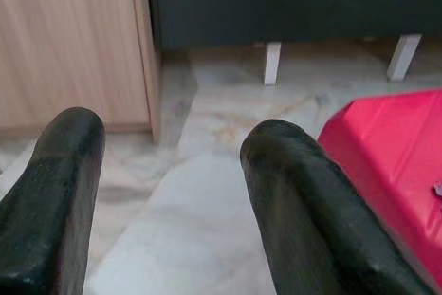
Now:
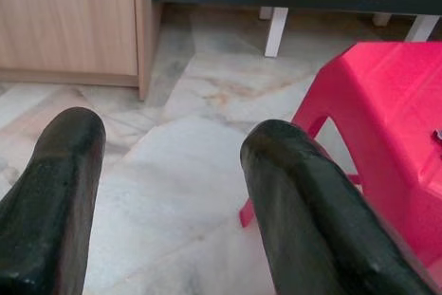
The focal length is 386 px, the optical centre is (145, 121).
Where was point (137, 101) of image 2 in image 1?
[151, 145]
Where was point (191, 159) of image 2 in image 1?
[210, 197]
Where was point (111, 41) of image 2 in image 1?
[123, 94]
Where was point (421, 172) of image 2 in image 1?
[427, 228]
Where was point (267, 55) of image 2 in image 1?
[267, 83]
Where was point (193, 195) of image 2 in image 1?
[217, 233]
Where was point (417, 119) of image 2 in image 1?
[417, 176]
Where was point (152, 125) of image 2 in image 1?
[169, 167]
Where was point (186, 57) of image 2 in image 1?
[190, 94]
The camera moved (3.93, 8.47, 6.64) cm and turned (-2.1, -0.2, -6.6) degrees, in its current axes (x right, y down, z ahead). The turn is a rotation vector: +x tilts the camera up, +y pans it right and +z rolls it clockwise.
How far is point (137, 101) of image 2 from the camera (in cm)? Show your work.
Match in image 1: (151, 145)
Lens distortion: small
With the camera's turn undone = (151, 145) rotated by (2.1, 0.2, 6.6) degrees = (150, 131)
Shift in y = 131 − 101 = 30 px
Pixels from centre = 131 − 121 = 10 px
Depth = (focal length × move down − pixels from centre × move ahead) ÷ shift = (386 × 8.47 − 10 × 6.64) ÷ 30 = (3269.42 − 66.4) ÷ 30 = 3203.02 ÷ 30 = 106.8 cm
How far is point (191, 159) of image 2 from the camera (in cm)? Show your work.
Match in image 1: (210, 197)
Lens distortion: small
With the camera's turn undone = (210, 197) rotated by (2.1, 0.2, 6.6) degrees = (203, 189)
Shift in y = 189 − 159 = 30 px
Pixels from centre = 189 − 121 = 68 px
Depth = (focal length × move down − pixels from centre × move ahead) ÷ shift = (386 × 8.47 − 68 × 6.64) ÷ 30 = (3269.42 − 451.52) ÷ 30 = 2817.9 ÷ 30 = 93.9 cm
